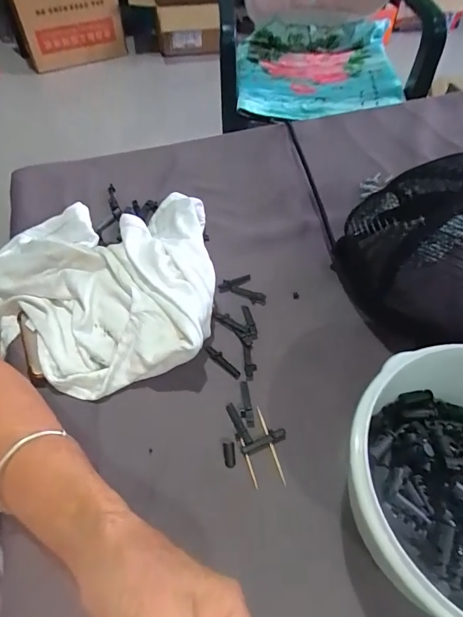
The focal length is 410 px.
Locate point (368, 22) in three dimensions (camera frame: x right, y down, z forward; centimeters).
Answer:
(29.9, -62.3, 89.5)

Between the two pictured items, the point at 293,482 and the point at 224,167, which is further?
the point at 224,167

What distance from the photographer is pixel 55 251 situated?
38.1 cm

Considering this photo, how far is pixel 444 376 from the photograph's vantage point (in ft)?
0.95

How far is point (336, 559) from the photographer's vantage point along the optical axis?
27.1 cm

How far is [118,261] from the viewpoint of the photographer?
359mm

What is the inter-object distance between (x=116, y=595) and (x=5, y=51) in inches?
85.56

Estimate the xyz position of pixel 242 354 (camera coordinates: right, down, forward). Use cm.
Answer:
(1.0, 3.9, 35.0)

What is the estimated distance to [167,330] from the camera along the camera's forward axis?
0.33 metres

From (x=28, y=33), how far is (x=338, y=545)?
6.430ft

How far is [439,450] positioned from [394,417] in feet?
0.15

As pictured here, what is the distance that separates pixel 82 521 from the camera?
23.1 centimetres

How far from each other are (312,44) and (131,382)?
0.97 meters

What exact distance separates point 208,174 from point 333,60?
2.240 feet

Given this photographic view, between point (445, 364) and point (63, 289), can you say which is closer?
point (445, 364)

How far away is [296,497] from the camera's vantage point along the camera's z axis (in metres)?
0.29

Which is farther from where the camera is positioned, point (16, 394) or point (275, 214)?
point (275, 214)

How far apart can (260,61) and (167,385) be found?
0.90 metres

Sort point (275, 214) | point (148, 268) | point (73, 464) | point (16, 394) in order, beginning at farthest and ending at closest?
point (275, 214)
point (148, 268)
point (16, 394)
point (73, 464)

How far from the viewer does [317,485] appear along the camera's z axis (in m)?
0.29

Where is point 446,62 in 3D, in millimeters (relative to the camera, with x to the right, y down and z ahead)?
(1013, -1161, 1941)

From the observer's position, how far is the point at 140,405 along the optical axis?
32.9 cm

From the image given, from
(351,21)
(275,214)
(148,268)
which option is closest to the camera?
(148,268)
